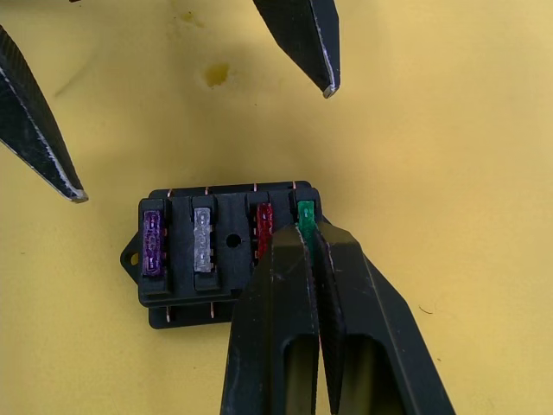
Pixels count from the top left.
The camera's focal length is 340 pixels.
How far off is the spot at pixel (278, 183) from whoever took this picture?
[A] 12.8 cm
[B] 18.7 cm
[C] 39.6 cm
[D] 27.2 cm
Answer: [A]
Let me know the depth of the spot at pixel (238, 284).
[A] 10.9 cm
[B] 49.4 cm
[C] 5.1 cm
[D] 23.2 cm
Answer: [A]
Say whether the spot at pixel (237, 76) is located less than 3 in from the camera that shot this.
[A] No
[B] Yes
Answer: [A]
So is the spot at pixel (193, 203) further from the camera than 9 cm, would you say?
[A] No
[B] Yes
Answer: [B]
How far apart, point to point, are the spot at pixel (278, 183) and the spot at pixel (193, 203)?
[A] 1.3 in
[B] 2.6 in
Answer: [A]
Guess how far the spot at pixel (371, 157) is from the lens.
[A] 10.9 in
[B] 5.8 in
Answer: [B]
